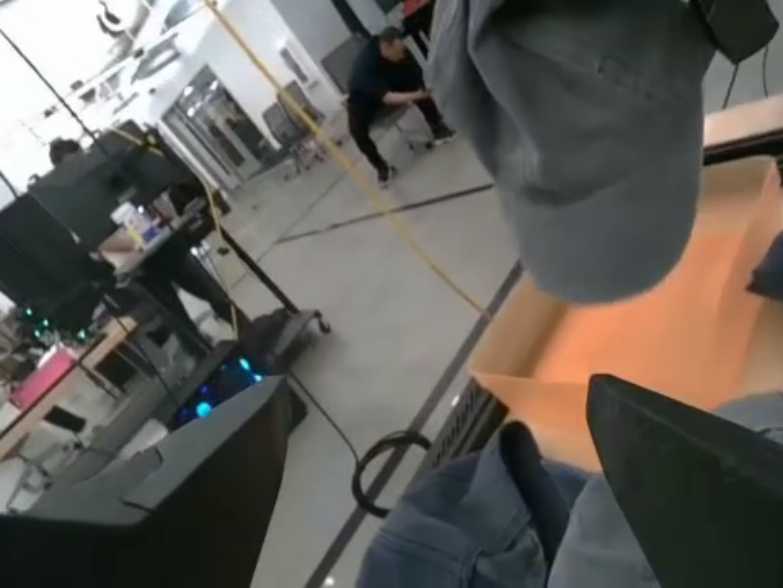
Query: Please report the left/right offset of the held hat at (592, 147) from the gripper.
Result: Right by 3.8 inches
Query: Up or down relative to the camera picture to get the arm pointing at the held hat at (592, 147)?
Result: Up
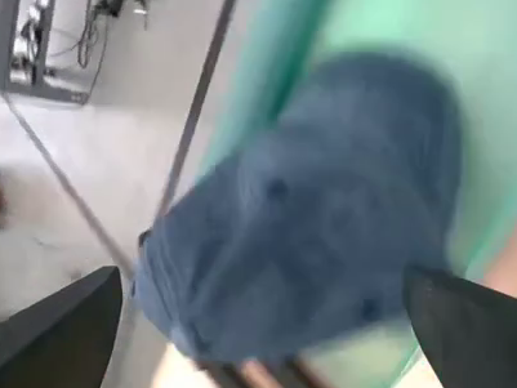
Query: Please report the left/right offset of the blue hat at (319, 214) from the gripper.
Result: Right by 1.1 inches
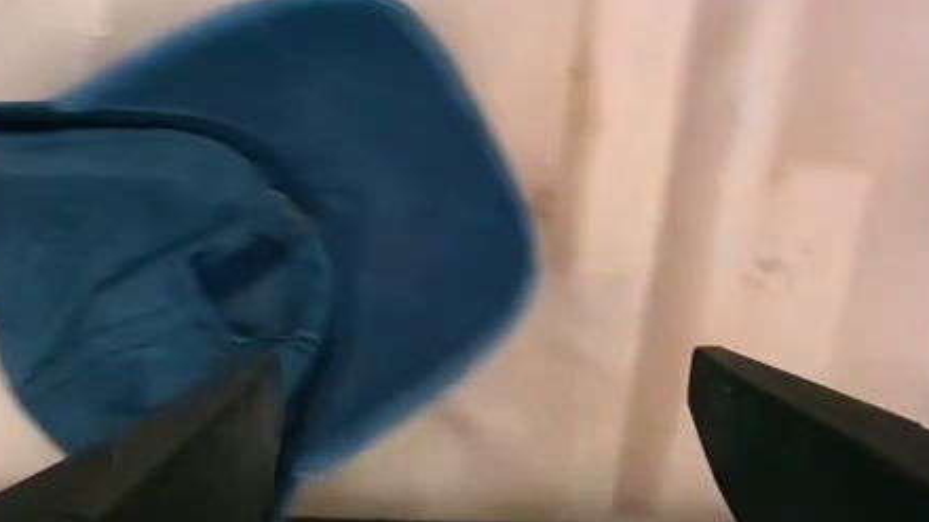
Query: Please report the left/right offset of the hat at (252, 320) from the gripper.
Result: Left by 3.0 inches
